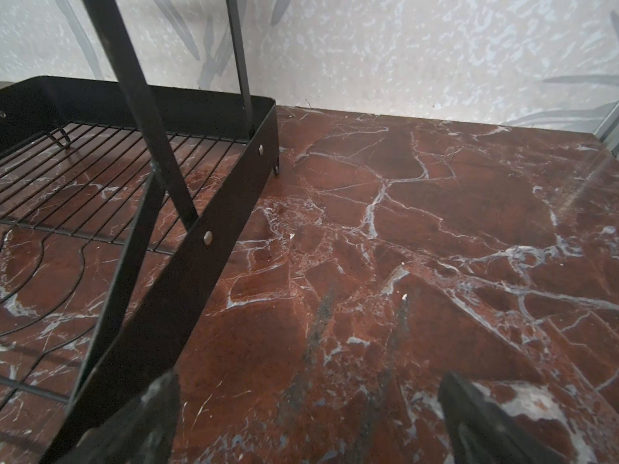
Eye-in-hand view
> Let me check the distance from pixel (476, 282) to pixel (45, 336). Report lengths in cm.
The distance is about 31.2 centimetres.
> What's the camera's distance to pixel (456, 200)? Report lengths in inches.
I'd estimate 10.3 inches.
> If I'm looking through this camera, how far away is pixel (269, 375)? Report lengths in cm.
Its depth is about 16.0 centimetres.
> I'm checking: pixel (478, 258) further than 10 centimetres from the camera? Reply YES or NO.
YES
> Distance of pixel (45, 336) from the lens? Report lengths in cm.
The camera is 17.6 centimetres from pixel (45, 336).
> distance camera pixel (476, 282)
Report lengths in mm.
It's about 202 millimetres away.
